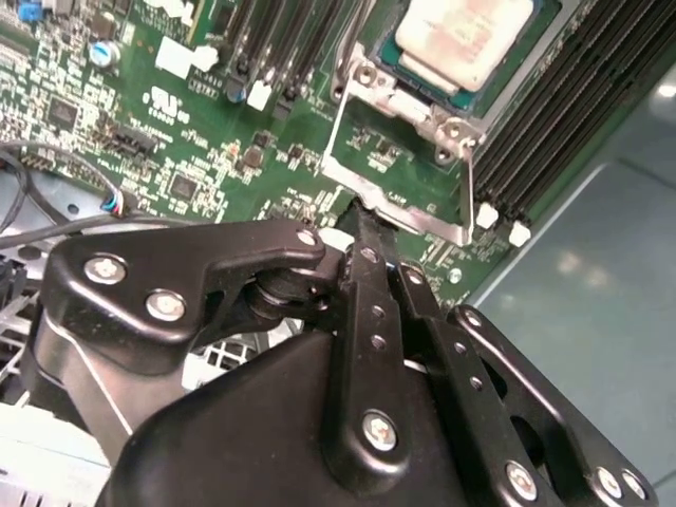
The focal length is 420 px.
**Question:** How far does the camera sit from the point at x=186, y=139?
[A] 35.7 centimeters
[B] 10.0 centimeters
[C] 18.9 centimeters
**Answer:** [C]

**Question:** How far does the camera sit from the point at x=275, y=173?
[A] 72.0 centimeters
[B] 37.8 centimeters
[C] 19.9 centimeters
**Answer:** [C]

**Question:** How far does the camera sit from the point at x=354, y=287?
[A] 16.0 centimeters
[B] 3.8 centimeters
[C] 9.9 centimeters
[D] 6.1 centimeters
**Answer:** [C]

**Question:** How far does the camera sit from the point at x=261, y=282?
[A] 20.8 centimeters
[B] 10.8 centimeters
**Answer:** [B]

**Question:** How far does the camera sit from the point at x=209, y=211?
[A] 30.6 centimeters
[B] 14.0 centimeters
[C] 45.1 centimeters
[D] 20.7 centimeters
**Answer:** [D]

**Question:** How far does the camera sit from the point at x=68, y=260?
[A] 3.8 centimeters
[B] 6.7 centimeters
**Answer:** [B]

